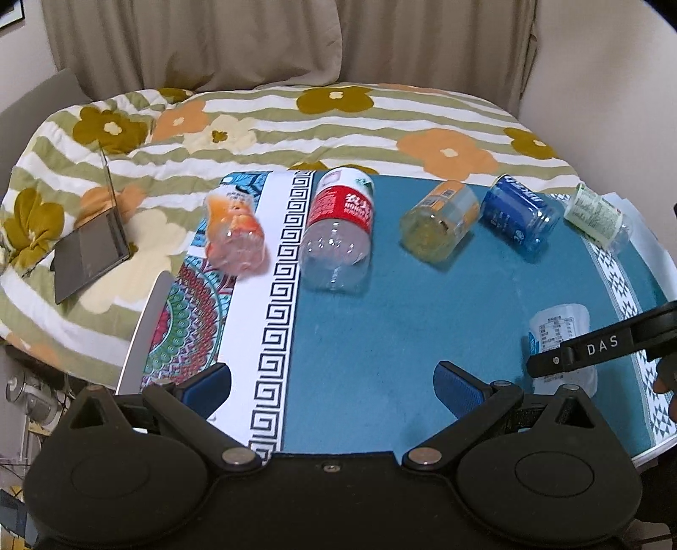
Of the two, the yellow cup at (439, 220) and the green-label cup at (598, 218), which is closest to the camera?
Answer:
It's the yellow cup.
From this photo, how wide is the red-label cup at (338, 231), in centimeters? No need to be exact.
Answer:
Maybe 6 centimeters.
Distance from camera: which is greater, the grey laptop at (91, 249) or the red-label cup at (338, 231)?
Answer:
The grey laptop is the more distant one.
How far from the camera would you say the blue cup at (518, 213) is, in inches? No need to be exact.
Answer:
I'd say 12 inches.
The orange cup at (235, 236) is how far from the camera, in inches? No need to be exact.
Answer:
10 inches from the camera.
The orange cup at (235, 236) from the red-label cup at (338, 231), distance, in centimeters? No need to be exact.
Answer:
About 9 centimeters.
